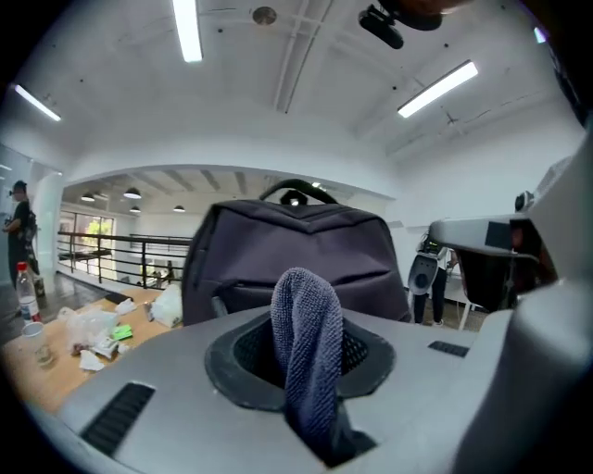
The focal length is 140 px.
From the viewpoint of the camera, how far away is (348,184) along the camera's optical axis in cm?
246.0

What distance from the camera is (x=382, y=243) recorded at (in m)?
0.196

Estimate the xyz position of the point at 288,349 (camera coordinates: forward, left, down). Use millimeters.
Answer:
(68, 5, 65)

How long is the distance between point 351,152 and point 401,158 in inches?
56.48

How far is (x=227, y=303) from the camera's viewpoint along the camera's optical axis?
10.4 cm

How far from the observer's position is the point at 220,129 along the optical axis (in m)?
1.817

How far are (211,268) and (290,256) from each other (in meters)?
0.085

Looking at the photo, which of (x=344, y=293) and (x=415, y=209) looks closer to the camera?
(x=344, y=293)

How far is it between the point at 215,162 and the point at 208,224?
2.355 m

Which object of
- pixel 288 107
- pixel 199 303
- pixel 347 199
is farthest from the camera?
pixel 347 199

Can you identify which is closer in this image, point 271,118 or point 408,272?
point 271,118

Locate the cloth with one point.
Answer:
[307,353]

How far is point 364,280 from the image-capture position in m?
0.144

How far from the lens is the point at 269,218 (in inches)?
7.61

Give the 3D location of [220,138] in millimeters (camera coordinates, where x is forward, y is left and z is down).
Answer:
(1833, 1255, -1600)

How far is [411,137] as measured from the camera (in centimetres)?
202.4

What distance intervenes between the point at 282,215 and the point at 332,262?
0.331 feet

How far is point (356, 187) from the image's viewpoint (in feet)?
8.318
